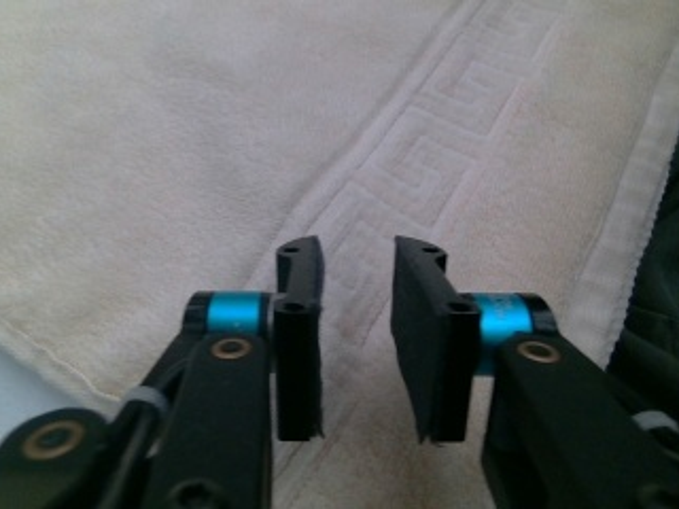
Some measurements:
(1) Can you tell how far pixel (138, 104) is from the camera? No need to be exact. Tell me briefly.
Solution: Pixel (138, 104) lies at roughly 0.19 meters from the camera.
(2) Taking depth into account, what's the distance between pixel (73, 104) and pixel (138, 104)? No need to be exact. Tell me briefly.
Solution: The 3D distance between pixel (73, 104) and pixel (138, 104) comes to 0.03 meters.
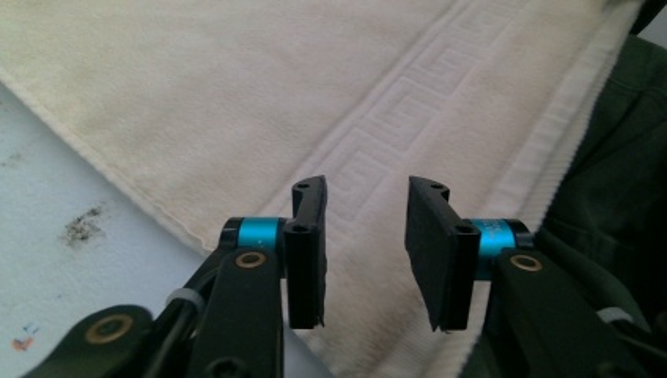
(3) Can you tell how far pixel (343, 340) is from the camera? No need to be exact. Tell me briefly.
Solution: Pixel (343, 340) lies at roughly 0.14 meters from the camera.
(4) Taking depth into account, what's the distance between pixel (19, 19) and pixel (427, 24)? No need to be exact. Tell me briefly.
Solution: The 3D distance between pixel (19, 19) and pixel (427, 24) comes to 0.31 meters.
